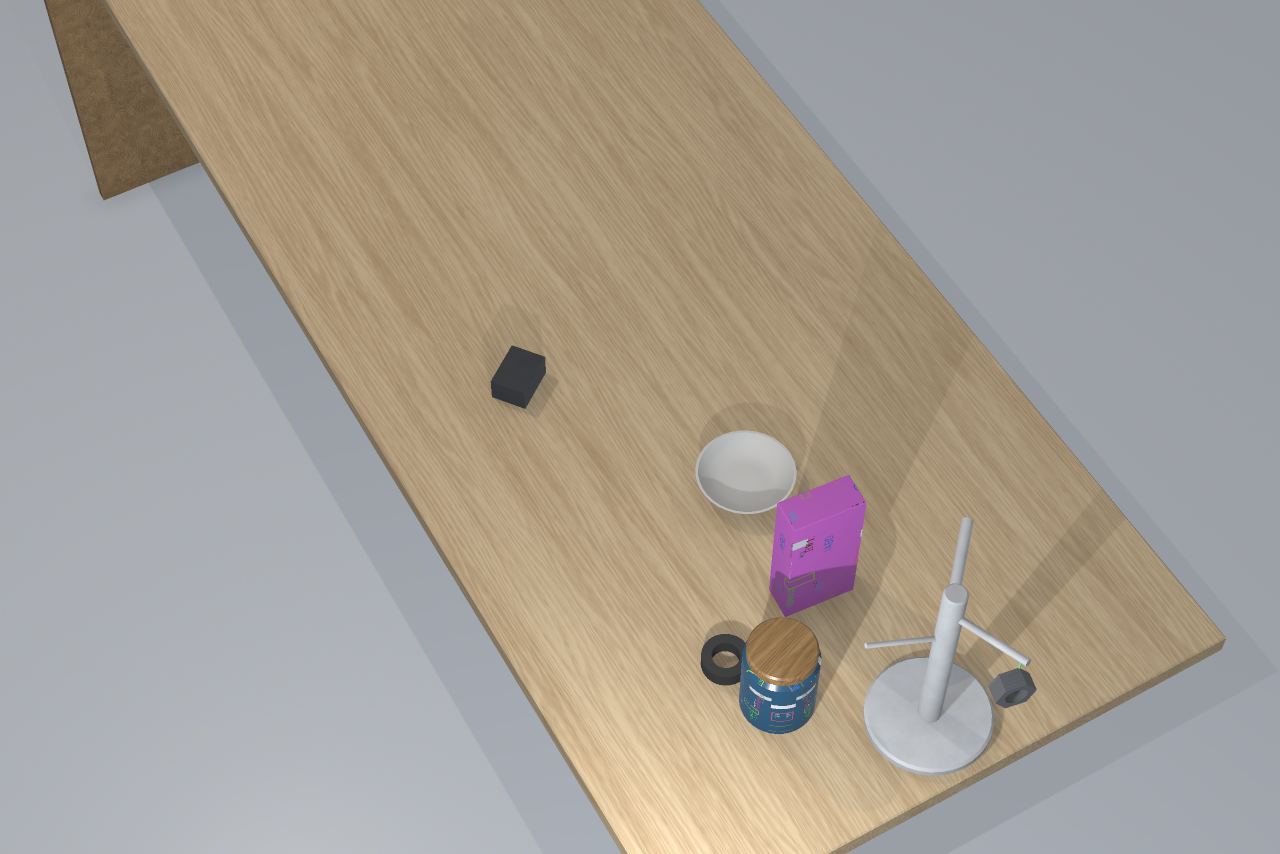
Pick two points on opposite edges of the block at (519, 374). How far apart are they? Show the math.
Actual span ≈ 6.9 cm
Edge pixels: (504, 401), (532, 352)
Apparent span = √((532 − 504)² + (401 − 352)²) = 56 px
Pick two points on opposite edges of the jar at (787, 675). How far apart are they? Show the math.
Actual span ≈ 8.1 cm
Edge pixels: (741, 671), (818, 679)
Apparent span = √((818 − 741)² + (679 − 671)²) = 77 px
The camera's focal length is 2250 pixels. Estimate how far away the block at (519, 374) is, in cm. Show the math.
Depth = focal length × actual span / apparent span = 2250 × 6.9 / 56 = 277.2 cm
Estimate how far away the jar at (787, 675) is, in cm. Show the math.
Depth = focal length × actual span / apparent span = 2250 × 8.1 / 77 = 236.7 cm
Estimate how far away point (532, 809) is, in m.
3.286
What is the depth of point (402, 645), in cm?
344.5
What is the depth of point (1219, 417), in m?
3.699
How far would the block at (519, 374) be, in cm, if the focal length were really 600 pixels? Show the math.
Depth = focal length × actual span / apparent span = 600 × 6.9 / 56 = 73.9 cm
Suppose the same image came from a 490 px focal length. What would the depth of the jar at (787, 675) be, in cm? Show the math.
Depth = focal length × actual span / apparent span = 490 × 8.1 / 77 = 51.5 cm
